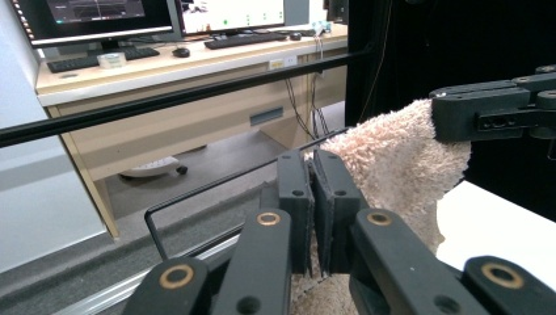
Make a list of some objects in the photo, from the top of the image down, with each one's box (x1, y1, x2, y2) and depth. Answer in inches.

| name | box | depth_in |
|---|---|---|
| black computer monitor | [8, 0, 172, 50] | 47.6 |
| wooden desk | [35, 25, 348, 238] | 46.8 |
| black keyboard | [205, 33, 287, 50] | 60.6 |
| black keyboard | [47, 47, 160, 74] | 51.0 |
| black computer mouse | [172, 47, 190, 58] | 49.7 |
| small white box | [97, 52, 126, 70] | 45.1 |

